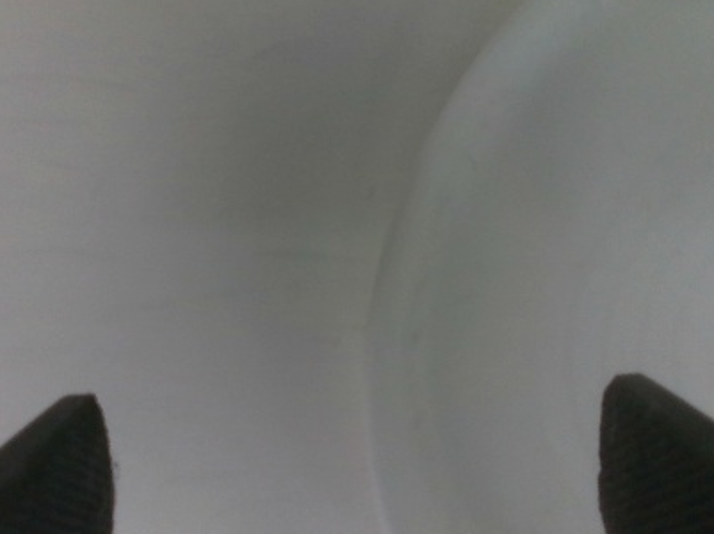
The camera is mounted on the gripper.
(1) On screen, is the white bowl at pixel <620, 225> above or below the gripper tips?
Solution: above
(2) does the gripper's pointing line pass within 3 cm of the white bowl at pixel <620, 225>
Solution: no
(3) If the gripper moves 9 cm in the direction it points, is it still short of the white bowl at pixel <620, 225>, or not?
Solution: no
